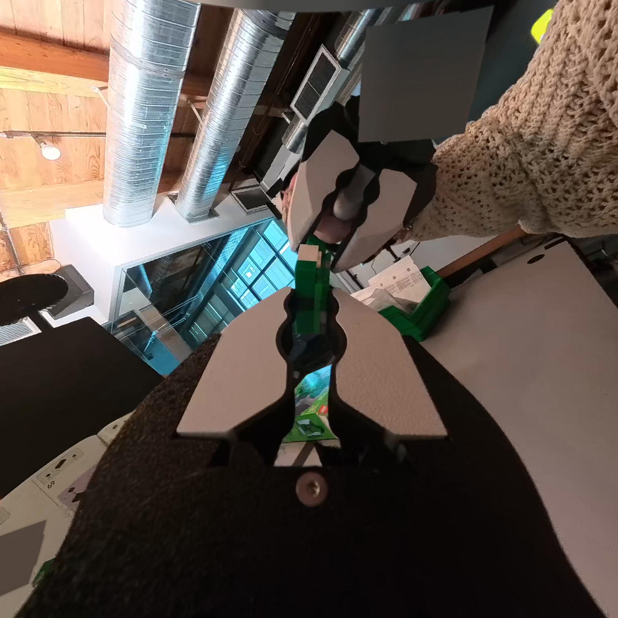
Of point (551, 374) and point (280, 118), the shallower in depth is point (551, 374).
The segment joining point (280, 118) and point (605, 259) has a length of 449 centimetres.
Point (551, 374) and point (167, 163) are 422 centimetres apart.
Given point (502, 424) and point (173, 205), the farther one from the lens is point (173, 205).
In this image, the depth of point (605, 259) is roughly 50 centimetres.
